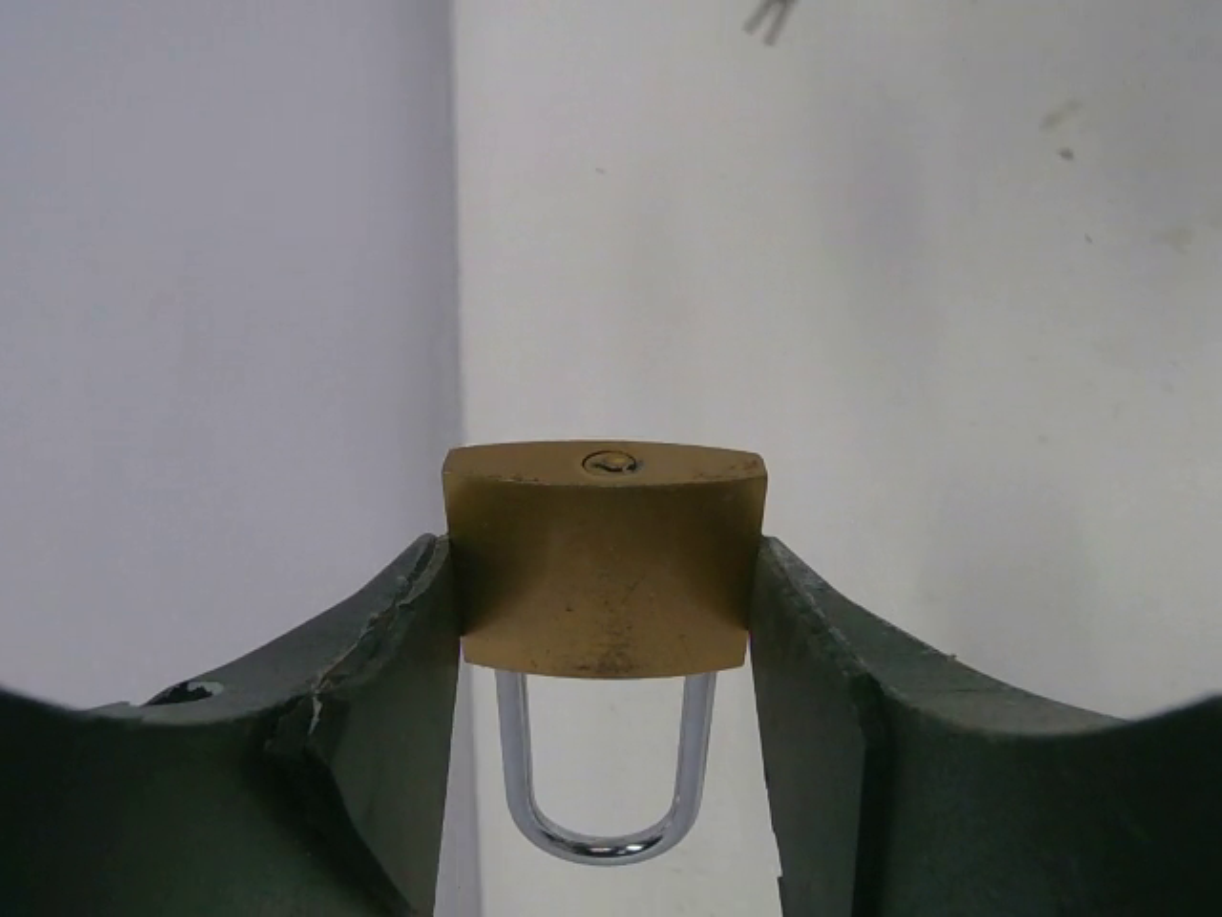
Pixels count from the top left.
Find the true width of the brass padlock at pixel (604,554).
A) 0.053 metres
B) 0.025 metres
A
